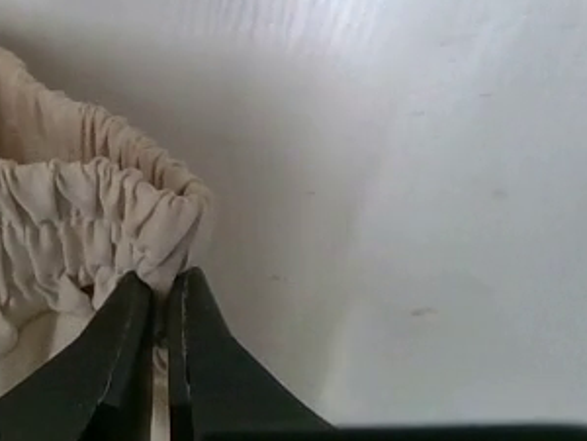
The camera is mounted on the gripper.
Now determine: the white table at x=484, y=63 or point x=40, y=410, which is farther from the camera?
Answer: The white table at x=484, y=63.
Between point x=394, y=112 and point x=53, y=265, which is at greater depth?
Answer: Point x=394, y=112.
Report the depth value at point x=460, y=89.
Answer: About 7.4 inches.
